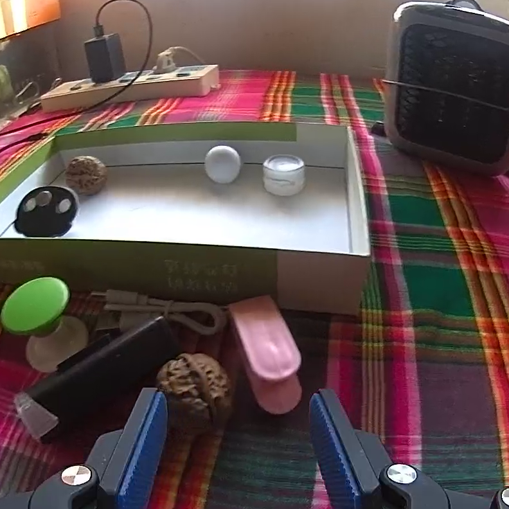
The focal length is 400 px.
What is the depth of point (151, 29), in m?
0.554
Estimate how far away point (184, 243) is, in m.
0.162
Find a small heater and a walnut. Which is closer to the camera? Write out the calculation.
Small heater: pixel (460, 67), depth: about 21.6 cm
Walnut: pixel (196, 385), depth: about 13.5 cm
Depths: 13.5 < 21.6
Answer: walnut
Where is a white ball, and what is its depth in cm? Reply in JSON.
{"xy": [221, 159], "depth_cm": 25.6}
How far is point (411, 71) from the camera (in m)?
0.240
